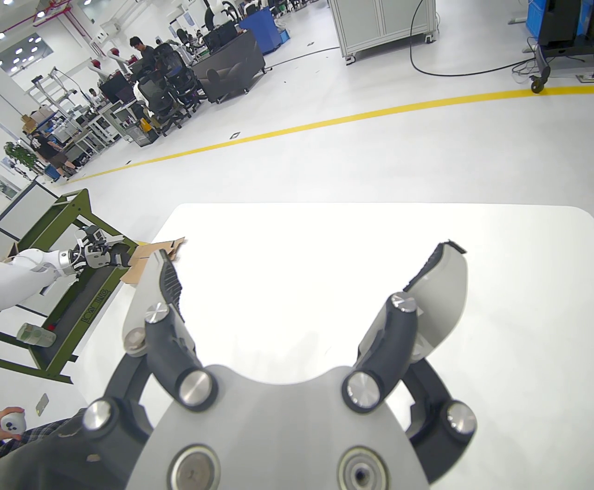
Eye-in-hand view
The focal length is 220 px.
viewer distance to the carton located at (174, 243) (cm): 66.6
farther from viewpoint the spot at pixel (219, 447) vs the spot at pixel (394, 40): spot at pixel (394, 40)
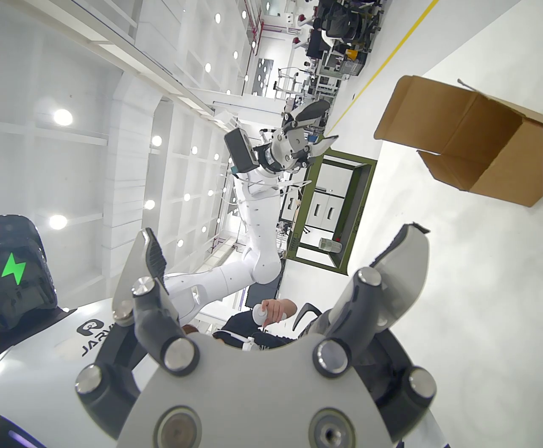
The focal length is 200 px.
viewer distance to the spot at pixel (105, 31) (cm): 250.1
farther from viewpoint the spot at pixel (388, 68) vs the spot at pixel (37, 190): spot at pixel (37, 190)
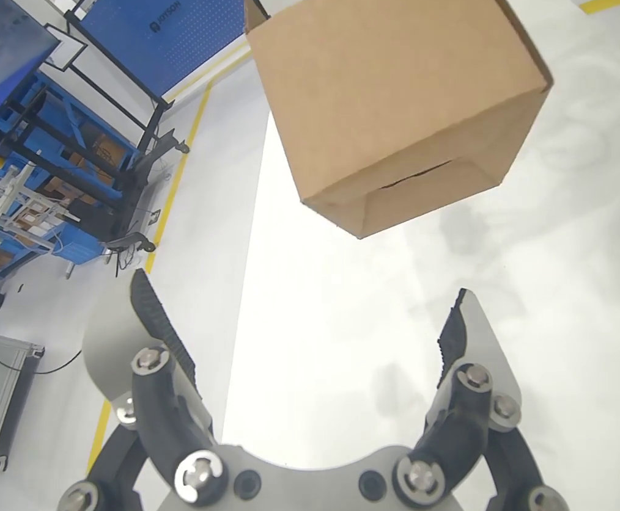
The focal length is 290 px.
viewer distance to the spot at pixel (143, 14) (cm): 272.7
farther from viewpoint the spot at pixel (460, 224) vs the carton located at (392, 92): spot at pixel (460, 224)
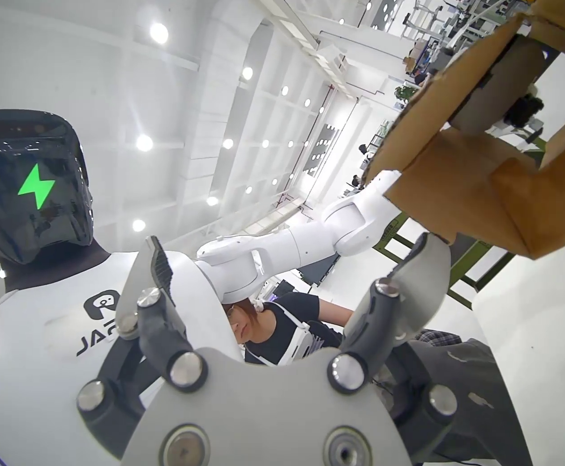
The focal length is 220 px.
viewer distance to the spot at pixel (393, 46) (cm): 371.4
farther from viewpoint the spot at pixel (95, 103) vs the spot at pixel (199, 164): spot at pixel (199, 164)
